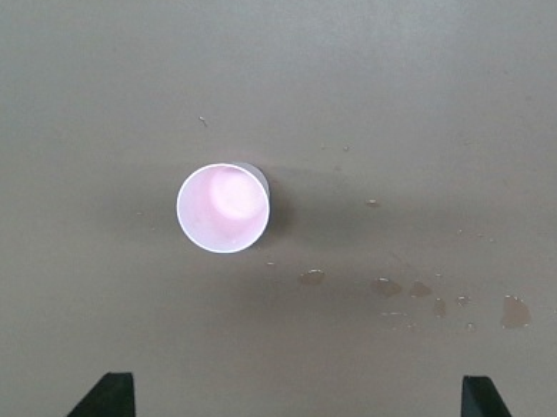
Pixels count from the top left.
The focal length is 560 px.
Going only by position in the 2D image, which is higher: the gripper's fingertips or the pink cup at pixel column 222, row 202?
The pink cup at pixel column 222, row 202
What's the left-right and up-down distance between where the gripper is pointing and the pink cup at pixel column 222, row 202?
Left: 9.8 cm, then up: 0.8 cm
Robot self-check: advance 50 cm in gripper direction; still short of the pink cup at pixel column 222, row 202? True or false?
False
